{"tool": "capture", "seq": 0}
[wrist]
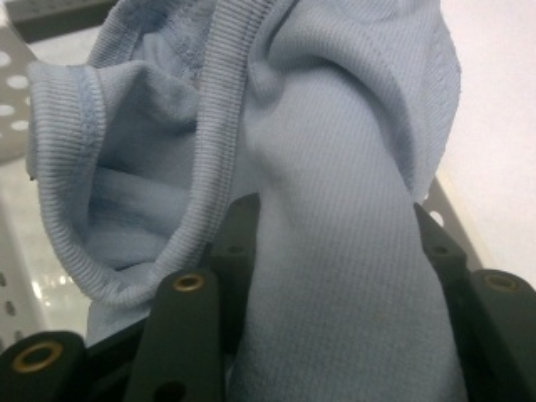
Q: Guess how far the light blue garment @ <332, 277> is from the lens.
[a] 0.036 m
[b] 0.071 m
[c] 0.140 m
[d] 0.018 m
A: [b]
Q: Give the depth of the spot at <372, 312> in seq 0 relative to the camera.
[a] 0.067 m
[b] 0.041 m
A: [a]
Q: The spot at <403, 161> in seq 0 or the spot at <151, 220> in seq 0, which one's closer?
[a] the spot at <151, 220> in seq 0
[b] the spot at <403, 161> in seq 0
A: [b]
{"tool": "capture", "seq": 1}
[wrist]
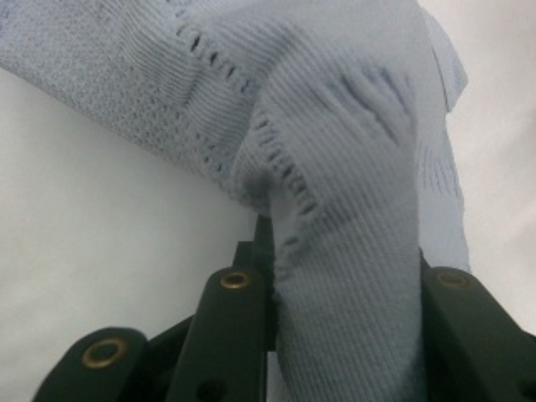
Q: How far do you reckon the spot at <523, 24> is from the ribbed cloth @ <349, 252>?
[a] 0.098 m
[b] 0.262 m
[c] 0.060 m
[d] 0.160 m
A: [b]
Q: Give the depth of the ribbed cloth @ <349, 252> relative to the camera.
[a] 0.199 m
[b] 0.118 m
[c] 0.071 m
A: [c]
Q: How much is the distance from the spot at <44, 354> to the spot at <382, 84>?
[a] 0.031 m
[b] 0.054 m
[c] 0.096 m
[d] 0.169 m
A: [d]
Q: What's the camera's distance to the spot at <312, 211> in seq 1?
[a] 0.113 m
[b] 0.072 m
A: [b]
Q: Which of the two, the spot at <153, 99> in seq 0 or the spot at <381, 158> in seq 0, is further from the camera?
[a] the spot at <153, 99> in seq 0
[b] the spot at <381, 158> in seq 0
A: [a]
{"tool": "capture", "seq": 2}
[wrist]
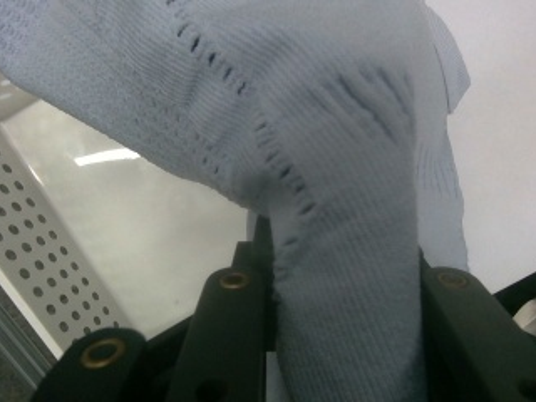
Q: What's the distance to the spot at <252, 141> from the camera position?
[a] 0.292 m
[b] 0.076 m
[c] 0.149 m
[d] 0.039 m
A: [b]
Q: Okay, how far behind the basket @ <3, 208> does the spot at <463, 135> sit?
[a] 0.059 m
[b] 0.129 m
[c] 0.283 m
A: [a]
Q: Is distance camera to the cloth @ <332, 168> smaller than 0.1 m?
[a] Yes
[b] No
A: [a]
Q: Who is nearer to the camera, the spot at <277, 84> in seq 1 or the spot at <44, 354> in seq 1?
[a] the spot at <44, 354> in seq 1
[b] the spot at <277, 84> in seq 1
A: [b]
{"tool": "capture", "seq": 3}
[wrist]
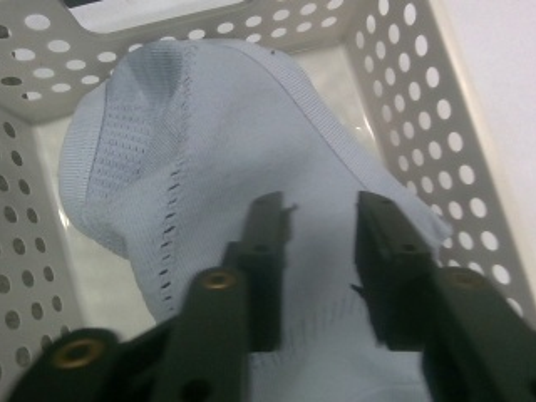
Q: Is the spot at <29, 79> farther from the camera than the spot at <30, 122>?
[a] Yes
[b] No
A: [b]
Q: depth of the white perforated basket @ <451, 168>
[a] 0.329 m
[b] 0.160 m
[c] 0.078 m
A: [b]
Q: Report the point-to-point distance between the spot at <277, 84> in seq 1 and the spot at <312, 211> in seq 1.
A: 0.027 m.
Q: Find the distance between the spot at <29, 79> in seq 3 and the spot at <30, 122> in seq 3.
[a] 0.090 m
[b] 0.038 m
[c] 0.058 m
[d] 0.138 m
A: [b]
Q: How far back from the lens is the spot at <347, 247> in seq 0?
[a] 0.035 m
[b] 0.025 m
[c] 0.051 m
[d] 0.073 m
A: [d]
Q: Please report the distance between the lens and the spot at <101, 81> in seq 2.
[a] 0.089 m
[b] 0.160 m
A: [a]
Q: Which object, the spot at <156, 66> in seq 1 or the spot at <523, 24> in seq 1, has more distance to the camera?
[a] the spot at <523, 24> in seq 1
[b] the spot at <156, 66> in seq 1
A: [a]
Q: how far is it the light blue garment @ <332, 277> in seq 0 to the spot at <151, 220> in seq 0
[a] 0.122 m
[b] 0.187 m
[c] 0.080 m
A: [c]
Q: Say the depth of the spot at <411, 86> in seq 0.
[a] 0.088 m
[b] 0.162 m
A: [a]
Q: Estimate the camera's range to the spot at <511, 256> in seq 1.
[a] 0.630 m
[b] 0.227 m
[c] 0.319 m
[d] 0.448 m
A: [b]
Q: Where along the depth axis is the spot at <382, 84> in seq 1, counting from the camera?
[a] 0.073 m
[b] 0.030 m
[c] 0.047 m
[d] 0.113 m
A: [a]
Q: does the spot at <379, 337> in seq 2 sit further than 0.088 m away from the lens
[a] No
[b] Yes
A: [a]
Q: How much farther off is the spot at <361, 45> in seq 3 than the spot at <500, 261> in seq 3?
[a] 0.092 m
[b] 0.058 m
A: [b]
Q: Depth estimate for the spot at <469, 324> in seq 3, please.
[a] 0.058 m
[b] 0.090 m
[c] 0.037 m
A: [a]
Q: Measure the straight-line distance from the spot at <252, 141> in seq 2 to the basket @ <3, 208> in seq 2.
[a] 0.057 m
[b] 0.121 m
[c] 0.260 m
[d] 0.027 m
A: [c]
